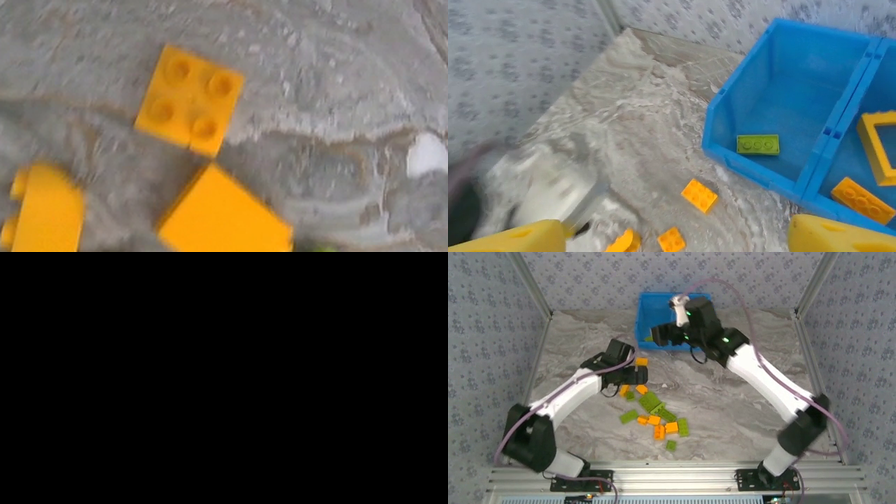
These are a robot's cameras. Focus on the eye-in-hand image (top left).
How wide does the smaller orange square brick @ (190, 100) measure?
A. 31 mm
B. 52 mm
A
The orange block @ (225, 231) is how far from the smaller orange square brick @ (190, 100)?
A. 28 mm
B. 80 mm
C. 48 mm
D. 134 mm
C
